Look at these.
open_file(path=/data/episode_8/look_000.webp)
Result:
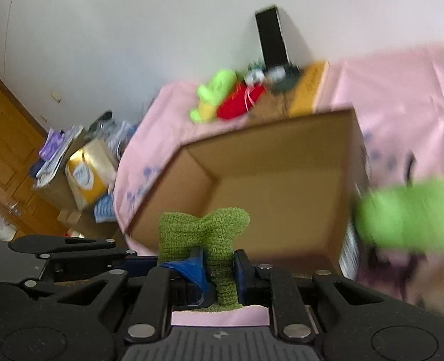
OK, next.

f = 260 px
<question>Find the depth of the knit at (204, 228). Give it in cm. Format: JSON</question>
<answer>{"result_cm": 14.0}</answer>
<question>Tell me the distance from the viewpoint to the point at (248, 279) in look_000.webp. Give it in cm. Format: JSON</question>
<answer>{"result_cm": 9.2}</answer>
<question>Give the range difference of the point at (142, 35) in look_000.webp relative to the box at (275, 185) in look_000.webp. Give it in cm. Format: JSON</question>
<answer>{"result_cm": 37.7}</answer>
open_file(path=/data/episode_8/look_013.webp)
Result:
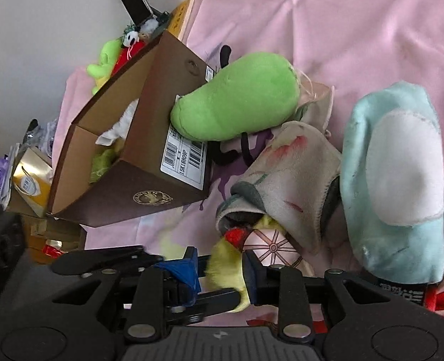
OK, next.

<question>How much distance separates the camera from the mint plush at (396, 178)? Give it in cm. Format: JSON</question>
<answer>{"result_cm": 10.0}</answer>
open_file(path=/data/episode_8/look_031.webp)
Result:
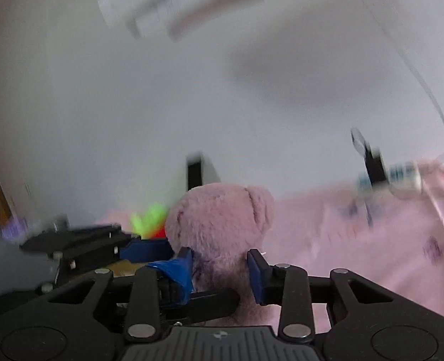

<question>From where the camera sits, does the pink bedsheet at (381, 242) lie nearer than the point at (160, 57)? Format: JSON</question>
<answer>{"result": true}</answer>
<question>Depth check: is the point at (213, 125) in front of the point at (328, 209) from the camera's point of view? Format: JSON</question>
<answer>{"result": false}</answer>
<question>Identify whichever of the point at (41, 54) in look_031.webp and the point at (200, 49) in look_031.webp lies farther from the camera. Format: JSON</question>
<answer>{"result": "point at (41, 54) in look_031.webp"}</answer>
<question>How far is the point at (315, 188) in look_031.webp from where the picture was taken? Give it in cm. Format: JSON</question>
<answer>{"result_cm": 70.4}</answer>
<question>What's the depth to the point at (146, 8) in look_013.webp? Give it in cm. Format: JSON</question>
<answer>{"result_cm": 55.3}</answer>
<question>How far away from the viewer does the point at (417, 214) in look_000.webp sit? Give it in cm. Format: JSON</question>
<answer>{"result_cm": 18.6}</answer>
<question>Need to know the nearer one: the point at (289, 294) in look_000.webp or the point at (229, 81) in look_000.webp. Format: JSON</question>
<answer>{"result": "point at (289, 294) in look_000.webp"}</answer>
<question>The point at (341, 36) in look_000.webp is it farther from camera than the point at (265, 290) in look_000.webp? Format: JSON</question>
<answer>{"result": true}</answer>
